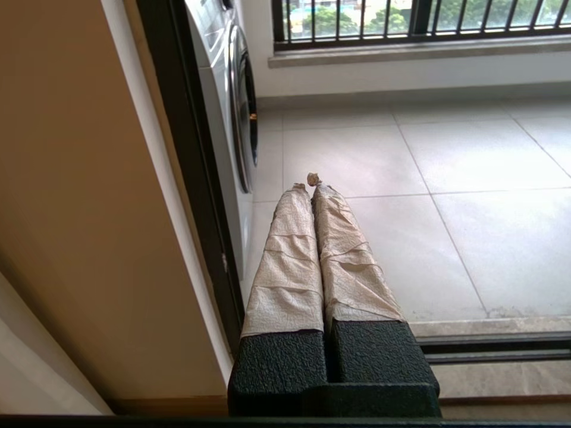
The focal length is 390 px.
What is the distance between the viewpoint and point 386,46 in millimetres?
2044

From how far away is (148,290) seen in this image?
627mm

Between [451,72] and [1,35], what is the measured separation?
216.6cm

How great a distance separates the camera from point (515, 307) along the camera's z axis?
1150 mm

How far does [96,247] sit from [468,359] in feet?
2.972

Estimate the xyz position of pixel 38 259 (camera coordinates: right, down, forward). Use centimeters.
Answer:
(-37.2, 6.9, 56.5)

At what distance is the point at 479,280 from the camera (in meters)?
1.230

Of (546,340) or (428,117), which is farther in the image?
(428,117)

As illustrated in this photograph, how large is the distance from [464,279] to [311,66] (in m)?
1.366

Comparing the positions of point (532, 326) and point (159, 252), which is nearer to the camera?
point (159, 252)

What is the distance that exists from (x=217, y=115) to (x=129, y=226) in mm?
415

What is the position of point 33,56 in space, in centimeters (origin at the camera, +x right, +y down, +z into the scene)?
(-24.7, -15.4, 36.9)

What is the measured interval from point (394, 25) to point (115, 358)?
2.042 meters

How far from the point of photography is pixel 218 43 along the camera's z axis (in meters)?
0.846

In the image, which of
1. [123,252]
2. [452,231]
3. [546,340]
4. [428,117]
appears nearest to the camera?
[123,252]

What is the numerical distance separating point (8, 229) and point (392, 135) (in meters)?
1.665

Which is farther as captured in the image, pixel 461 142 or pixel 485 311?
pixel 461 142

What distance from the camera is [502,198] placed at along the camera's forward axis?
4.940ft

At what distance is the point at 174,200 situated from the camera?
21.63 inches

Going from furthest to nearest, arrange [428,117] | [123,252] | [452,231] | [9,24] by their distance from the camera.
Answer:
1. [428,117]
2. [452,231]
3. [123,252]
4. [9,24]

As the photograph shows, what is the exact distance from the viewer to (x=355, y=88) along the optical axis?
214.1 cm

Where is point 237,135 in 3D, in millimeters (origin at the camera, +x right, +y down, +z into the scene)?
(-125, -202, 994)

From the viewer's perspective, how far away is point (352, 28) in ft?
6.736
